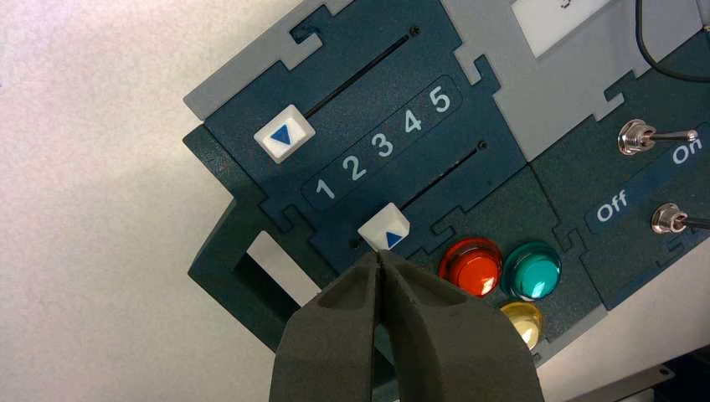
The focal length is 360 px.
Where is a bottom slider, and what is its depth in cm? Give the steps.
Position in the image: (384, 227)
Endpoints: (368, 244), (403, 215)
Apparent size = √((403 - 368)² + (244 - 215)²) = 45 px
Real size ≈ 1.9 cm
Distance = focal length · real size / apparent size = 360 · 1.9 / 45 = 15.2 cm
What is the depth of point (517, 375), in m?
0.07
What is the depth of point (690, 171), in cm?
18.4
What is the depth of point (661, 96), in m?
0.17
